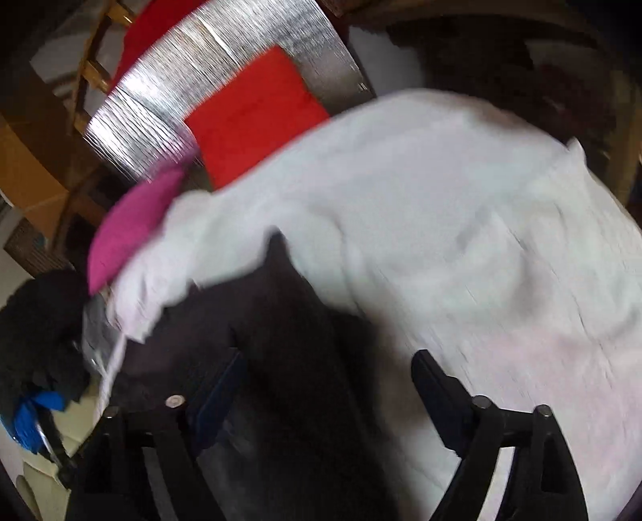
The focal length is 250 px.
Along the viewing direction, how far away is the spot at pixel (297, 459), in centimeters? Approximately 12.1 cm.
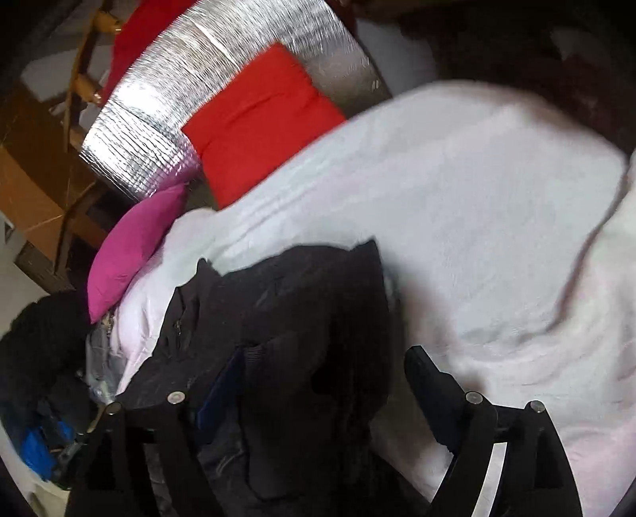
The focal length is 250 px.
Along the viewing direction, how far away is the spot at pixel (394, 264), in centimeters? Approximately 17.8 cm.
